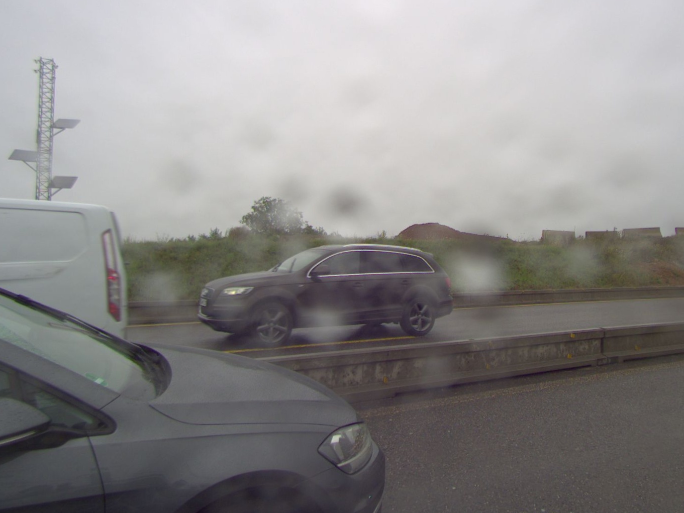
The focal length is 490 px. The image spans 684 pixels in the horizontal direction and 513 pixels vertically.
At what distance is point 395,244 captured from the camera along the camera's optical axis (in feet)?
82.6

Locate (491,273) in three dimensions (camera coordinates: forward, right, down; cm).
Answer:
(2495, 774, 86)

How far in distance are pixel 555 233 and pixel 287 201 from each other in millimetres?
46907

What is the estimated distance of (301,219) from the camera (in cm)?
7307

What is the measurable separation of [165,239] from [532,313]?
33.0 feet

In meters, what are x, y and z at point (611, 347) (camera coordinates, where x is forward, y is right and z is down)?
(7.22, 4.07, 1.32)

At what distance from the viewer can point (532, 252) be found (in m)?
29.0

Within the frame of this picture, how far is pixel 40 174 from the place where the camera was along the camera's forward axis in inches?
182

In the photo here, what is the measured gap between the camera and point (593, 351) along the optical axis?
6975 millimetres

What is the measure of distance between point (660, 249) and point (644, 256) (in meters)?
3.80

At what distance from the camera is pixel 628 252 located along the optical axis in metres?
33.0

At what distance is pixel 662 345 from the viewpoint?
763 centimetres

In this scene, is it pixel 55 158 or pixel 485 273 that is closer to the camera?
pixel 55 158

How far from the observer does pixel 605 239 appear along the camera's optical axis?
35519 millimetres

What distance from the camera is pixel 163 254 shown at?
509cm

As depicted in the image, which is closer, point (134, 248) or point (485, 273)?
point (134, 248)

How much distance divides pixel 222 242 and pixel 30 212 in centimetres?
175

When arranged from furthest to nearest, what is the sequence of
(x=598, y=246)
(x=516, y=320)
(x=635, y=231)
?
(x=635, y=231) → (x=598, y=246) → (x=516, y=320)

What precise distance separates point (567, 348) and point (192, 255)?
517 cm

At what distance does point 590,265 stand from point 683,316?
897 inches

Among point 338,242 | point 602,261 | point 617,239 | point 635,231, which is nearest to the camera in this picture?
point 338,242

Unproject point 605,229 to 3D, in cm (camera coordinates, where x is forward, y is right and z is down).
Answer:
(3902, 2155, -213)

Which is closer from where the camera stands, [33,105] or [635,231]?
[33,105]
